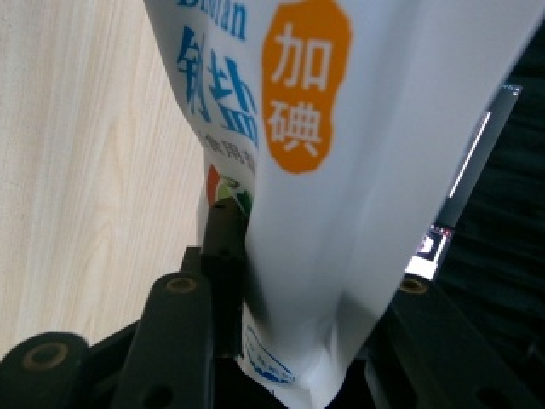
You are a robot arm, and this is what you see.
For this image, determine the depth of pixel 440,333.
6.3 centimeters.
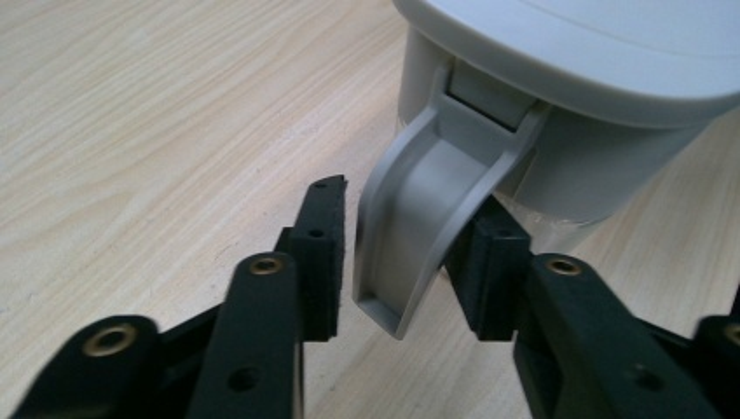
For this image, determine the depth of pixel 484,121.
7.0 centimeters.
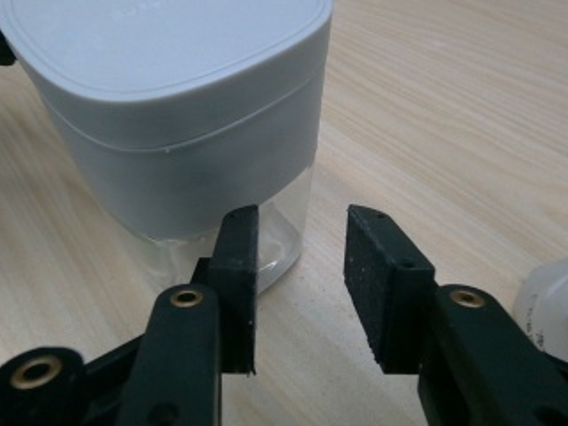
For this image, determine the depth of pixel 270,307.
16.8 centimeters.
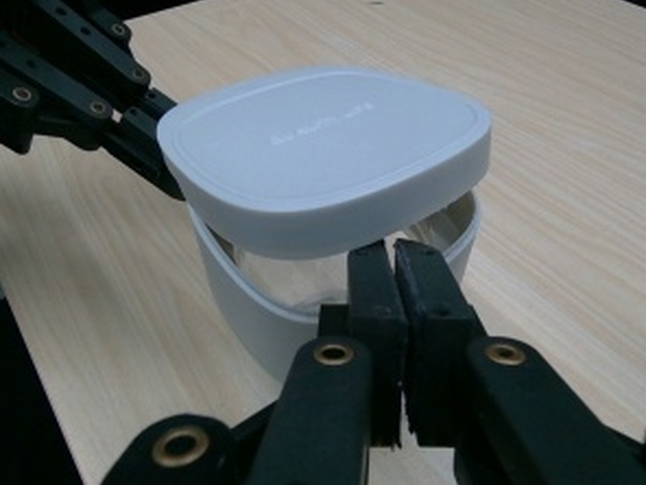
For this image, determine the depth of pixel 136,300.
23.7 centimeters.
